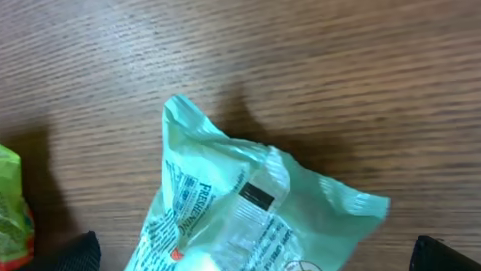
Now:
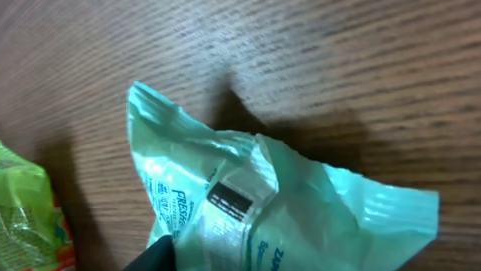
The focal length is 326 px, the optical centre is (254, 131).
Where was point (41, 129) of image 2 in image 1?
[9, 116]
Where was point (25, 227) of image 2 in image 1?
out of view
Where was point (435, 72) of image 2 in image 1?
[381, 87]
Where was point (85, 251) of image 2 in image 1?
[49, 239]
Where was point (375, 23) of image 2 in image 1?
[346, 52]
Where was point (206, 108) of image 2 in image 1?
[207, 103]
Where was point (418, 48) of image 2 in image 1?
[372, 71]
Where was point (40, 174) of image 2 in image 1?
[14, 161]
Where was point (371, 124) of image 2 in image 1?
[338, 119]
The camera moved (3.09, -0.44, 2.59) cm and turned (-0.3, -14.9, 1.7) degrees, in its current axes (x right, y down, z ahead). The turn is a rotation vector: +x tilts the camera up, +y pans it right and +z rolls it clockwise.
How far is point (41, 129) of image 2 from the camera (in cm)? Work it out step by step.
In image 1: (9, 116)
Lens distortion: small
Corrected for the turn = (9, 116) rotated by (0.3, 14.9, -1.7) degrees = (122, 122)
Parallax in x = 122 - 41 = 81 px
Pixels from centre = 122 - 254 = -132 px
Depth = (focal length * move right - pixels from centre * move ahead) / parallax = (326 * 3.09 - (-132) * 2.59) / 81 = (1007.34 - (-341.88)) / 81 = 1349.22 / 81 = 16.7 cm
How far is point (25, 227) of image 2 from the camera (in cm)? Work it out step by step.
In image 1: out of view, so can't triangulate
Depth by eye: about 15.6 cm
